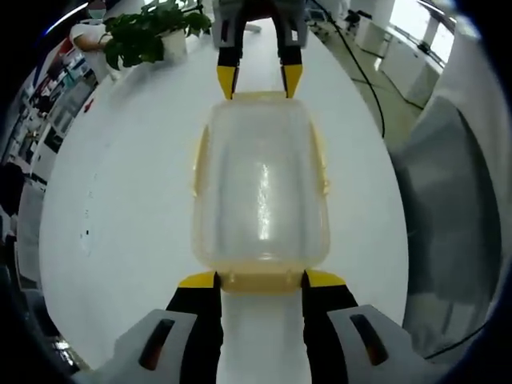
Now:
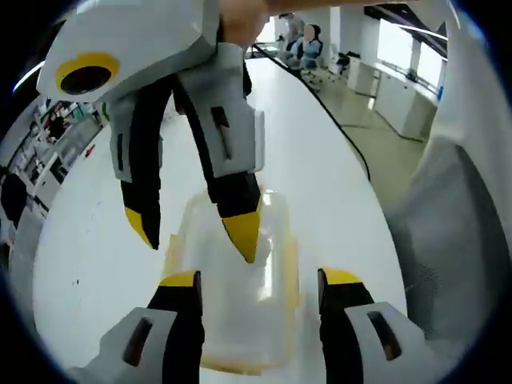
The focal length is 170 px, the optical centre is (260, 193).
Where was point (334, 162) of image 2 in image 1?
[344, 102]
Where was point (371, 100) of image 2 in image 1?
[378, 60]
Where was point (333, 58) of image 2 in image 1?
[341, 14]
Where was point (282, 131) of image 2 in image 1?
hidden
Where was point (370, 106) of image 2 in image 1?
[377, 65]
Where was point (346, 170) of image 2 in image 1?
[356, 109]
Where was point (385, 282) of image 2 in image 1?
[390, 210]
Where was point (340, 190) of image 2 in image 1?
[351, 124]
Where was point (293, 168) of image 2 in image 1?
[308, 101]
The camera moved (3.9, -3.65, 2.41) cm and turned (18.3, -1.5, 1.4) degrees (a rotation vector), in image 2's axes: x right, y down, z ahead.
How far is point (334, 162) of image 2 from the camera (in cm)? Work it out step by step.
Same point in image 1: (344, 102)
Lens distortion: too large to triangulate
Depth by eye ≈ 29.9 cm
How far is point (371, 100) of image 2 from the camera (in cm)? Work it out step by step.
Same point in image 1: (378, 60)
Lens distortion: too large to triangulate
Depth by eye ≈ 247.3 cm
